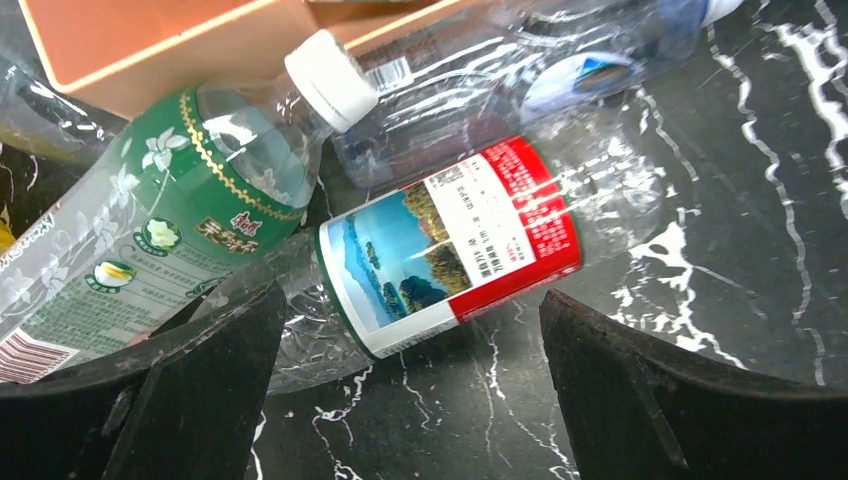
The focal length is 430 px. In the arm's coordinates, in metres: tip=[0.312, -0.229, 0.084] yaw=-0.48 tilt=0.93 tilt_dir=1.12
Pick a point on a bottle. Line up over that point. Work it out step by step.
Bottle: at (189, 199)
Going straight down, the gripper lands at: (411, 297)
Offset right in the picture ≈ -0.068 m
Offset up in the picture ≈ 0.030 m
Picture right, in the arm's axes = (cos(yaw), sin(yaw)) = (cos(-0.48), sin(-0.48)) = (0.887, -0.462)
Picture up, in the arm's axes = (-sin(yaw), cos(yaw)) = (0.462, 0.887)
Move = offset right × picture right + offset up × picture up = -0.068 × (0.887, -0.462) + 0.030 × (0.462, 0.887) = (-0.046, 0.058) m
Goal = tip + move = (0.312, -0.229) + (-0.046, 0.058) = (0.266, -0.171) m
Length of the move = √((-0.046)² + 0.058²) = 0.074 m
Lined up already (within 0.02 m)? 0.074 ≥ 0.02, so no
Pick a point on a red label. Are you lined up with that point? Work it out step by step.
Red label: at (531, 185)
Going straight down, the gripper lands at: (411, 297)
Offset right in the picture ≈ 0.043 m
Offset up in the picture ≈ 0.039 m
Picture right, in the arm's axes = (cos(yaw), sin(yaw)) = (cos(-0.48), sin(-0.48)) = (0.887, -0.462)
Picture up, in the arm's axes = (-sin(yaw), cos(yaw)) = (0.462, 0.887)
Move = offset right × picture right + offset up × picture up = 0.043 × (0.887, -0.462) + 0.039 × (0.462, 0.887) = (0.056, 0.015) m
Goal = tip + move = (0.312, -0.229) + (0.056, 0.015) = (0.368, -0.214) m
Length of the move = √(0.056² + 0.015²) = 0.058 m
Lined up (within 0.02 m)? 0.058 ≥ 0.02, so no
